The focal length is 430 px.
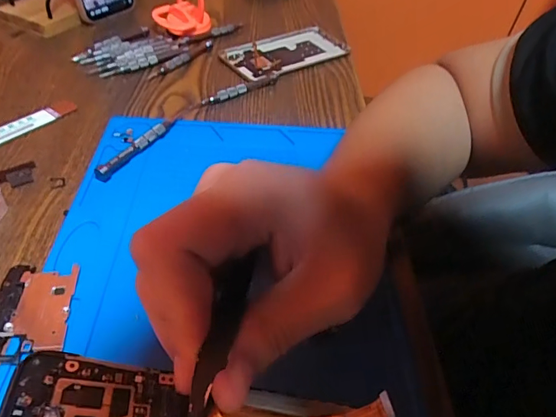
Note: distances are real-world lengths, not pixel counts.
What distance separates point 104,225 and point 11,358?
0.104 meters

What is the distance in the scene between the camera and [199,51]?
1.618 ft

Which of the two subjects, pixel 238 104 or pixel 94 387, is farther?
pixel 238 104

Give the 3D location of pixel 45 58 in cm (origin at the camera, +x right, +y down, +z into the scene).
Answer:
(-25.4, -16.4, 46.4)

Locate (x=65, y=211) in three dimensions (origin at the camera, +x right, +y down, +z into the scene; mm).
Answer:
(-156, 2, 313)

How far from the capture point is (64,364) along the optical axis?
12.5cm

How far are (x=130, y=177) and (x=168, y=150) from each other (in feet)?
0.147

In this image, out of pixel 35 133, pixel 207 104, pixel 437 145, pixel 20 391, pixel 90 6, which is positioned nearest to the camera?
pixel 20 391

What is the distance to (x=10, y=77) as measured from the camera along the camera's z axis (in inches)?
17.02

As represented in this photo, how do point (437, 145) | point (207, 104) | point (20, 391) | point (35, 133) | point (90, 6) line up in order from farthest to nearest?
point (90, 6) → point (207, 104) → point (35, 133) → point (437, 145) → point (20, 391)

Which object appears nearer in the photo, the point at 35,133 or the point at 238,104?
the point at 35,133

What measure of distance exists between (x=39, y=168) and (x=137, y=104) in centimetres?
11.3

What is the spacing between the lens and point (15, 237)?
295 mm

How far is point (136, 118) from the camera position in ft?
1.293

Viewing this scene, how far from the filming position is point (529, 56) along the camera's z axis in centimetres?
29.8

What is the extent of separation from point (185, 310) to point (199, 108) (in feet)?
1.061

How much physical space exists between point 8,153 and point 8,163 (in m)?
0.015

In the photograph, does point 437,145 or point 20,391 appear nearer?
point 20,391

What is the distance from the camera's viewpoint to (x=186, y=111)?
0.418m

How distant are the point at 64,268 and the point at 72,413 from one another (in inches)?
7.04

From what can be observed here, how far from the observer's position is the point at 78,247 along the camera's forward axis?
0.287 m

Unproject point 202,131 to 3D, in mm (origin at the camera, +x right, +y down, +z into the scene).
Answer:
(-70, -72, 395)

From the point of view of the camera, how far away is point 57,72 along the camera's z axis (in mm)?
443
